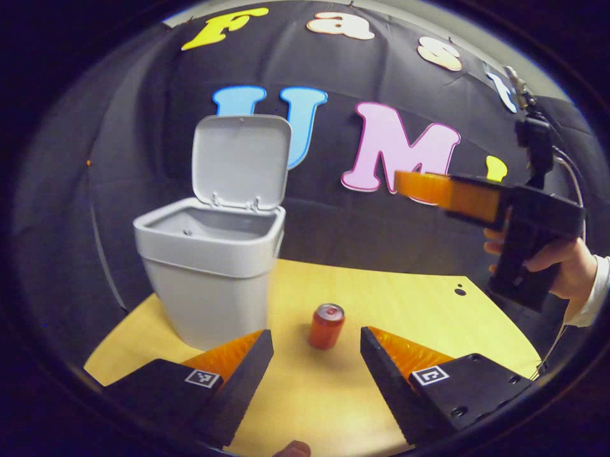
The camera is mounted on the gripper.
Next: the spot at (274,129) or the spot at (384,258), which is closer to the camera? spot at (274,129)
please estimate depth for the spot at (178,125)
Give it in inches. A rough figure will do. 19
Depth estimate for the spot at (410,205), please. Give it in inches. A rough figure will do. 23
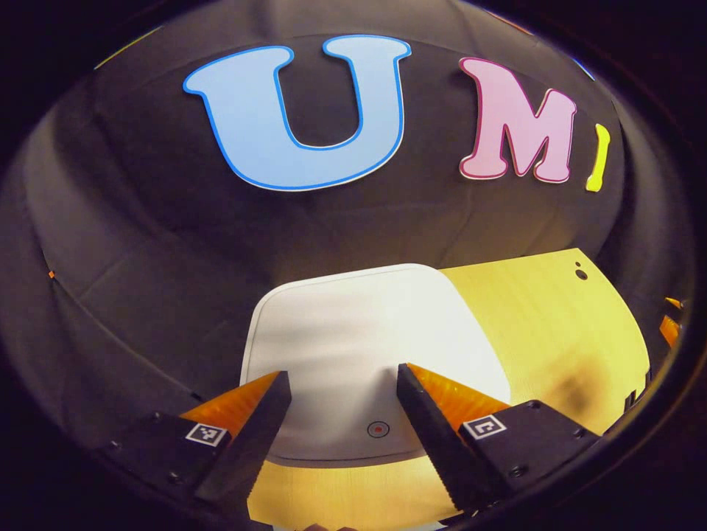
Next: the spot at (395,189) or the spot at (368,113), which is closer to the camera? spot at (368,113)
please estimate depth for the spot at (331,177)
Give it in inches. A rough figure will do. 14
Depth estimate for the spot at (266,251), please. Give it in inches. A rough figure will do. 19
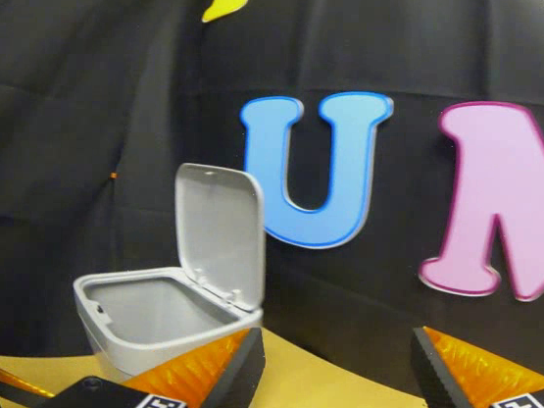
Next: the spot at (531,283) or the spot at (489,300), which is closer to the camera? spot at (531,283)
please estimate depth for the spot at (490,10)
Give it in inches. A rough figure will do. 12
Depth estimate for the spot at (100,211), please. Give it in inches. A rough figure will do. 33
